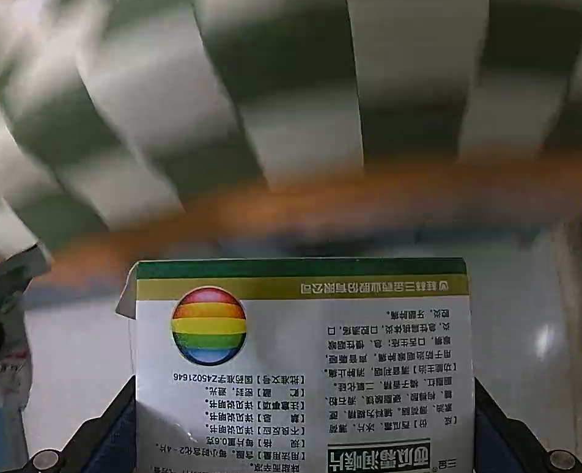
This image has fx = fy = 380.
* **the white medicine box located at 305,381 / the point at 207,334 distance:** 29 millimeters.
* **depth to the white medicine box located at 305,381:** 90 millimeters.
* **depth reading for the point at 560,41:** 136 millimeters.
* **closest between the point at 420,461 and the point at 37,320:** The point at 420,461.
* **depth of the point at 477,46:** 151 millimeters.
* **camera depth of the point at 207,334:** 96 millimeters.
* **the point at 256,384 range from camera:** 91 millimeters.
* **camera range to the point at 282,472:** 83 millimeters.
